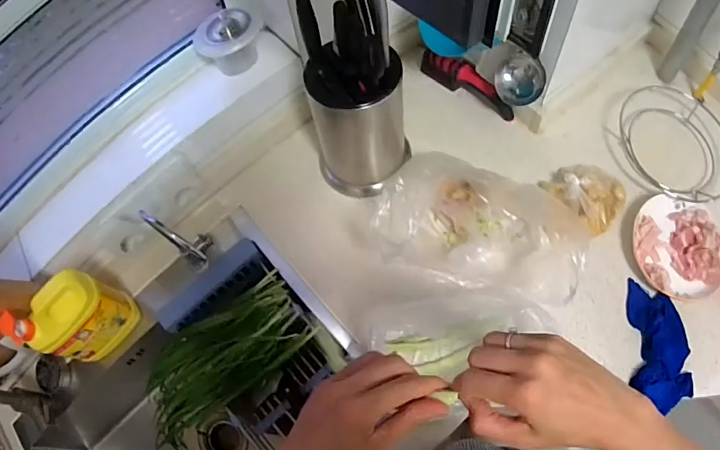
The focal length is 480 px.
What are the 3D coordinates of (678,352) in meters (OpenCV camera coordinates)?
(0.499, 0.208, 0.617)

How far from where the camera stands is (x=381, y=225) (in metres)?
0.601

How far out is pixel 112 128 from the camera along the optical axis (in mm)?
733

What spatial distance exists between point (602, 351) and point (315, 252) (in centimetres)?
49.0

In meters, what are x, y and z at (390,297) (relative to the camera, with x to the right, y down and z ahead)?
(0.045, 0.111, 0.721)

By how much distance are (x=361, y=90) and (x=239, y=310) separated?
0.412 metres

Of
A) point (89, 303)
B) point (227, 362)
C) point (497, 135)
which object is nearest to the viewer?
point (89, 303)

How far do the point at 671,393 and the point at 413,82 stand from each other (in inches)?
28.95

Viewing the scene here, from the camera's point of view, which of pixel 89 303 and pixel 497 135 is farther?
pixel 497 135

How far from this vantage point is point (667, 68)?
845 mm

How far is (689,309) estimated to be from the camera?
652 mm

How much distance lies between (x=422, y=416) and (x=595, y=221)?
54.3 centimetres

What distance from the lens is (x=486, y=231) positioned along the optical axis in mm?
694

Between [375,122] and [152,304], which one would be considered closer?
[375,122]

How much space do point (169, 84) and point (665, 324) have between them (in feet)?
3.004

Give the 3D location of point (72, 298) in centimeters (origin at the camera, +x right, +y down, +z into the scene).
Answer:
(-41.7, 10.1, 58.8)

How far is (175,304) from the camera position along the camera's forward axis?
0.789 m

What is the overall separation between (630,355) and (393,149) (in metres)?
0.509

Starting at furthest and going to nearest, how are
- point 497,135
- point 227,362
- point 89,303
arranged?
point 497,135
point 227,362
point 89,303

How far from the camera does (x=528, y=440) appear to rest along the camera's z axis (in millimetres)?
292

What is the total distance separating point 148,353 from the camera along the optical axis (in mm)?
828

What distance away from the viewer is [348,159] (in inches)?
29.46
